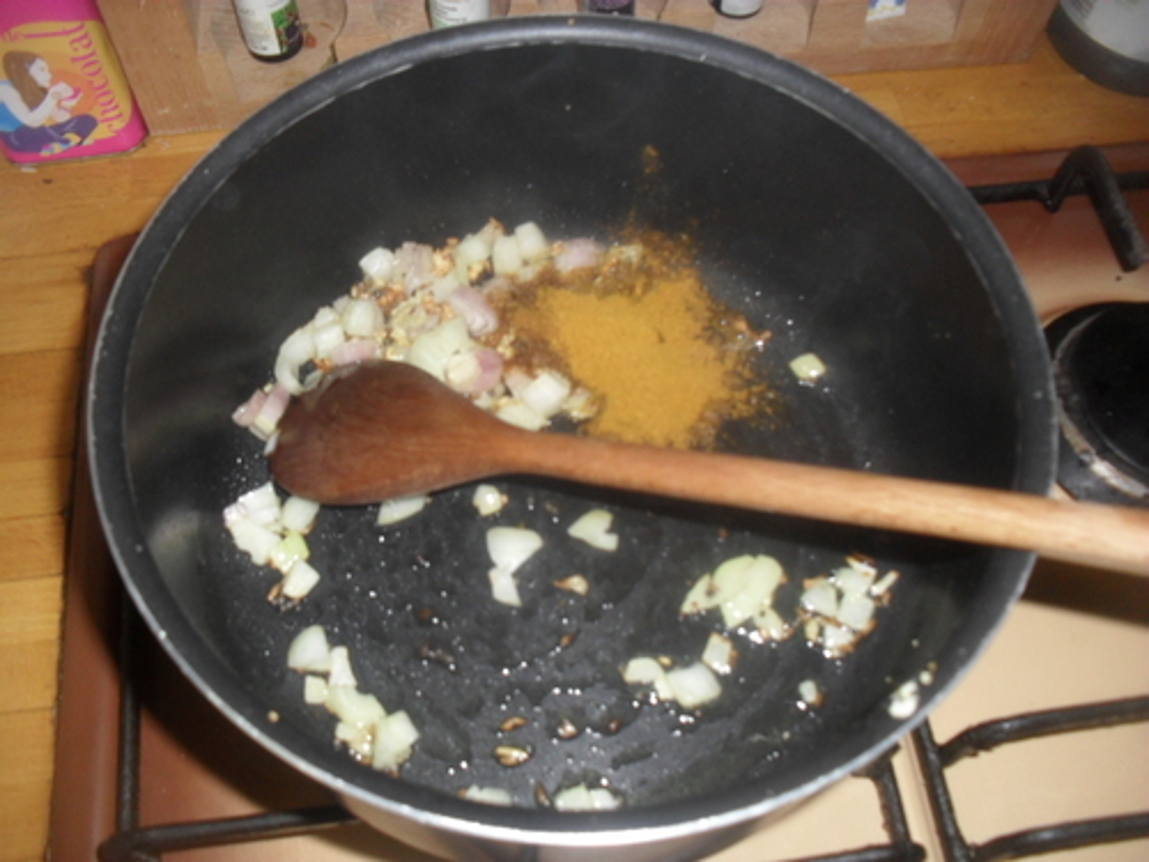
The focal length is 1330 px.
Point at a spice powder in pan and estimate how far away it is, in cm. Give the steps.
Position in the image: (644, 345)
Endpoints: (529, 283), (761, 412)
Size in pixels = sqrt((761 - 529)^2 + (412 - 283)^2) = 265 px
True size ≈ 8.1 cm
Depth = focal length * true size / size in pixels = 1330 * 8.1 / 265 = 40.7 cm
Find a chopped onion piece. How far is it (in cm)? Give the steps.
Position in the image: (745, 587)
Endpoints: (722, 619), (768, 557)
Size in pixels = sqrt((768 - 722)^2 + (619 - 557)^2) = 77 px
True size ≈ 2.2 cm
Depth = focal length * true size / size in pixels = 1330 * 2.2 / 77 = 38.0 cm
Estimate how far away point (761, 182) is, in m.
0.392
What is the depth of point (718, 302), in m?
0.416
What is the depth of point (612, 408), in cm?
39.4
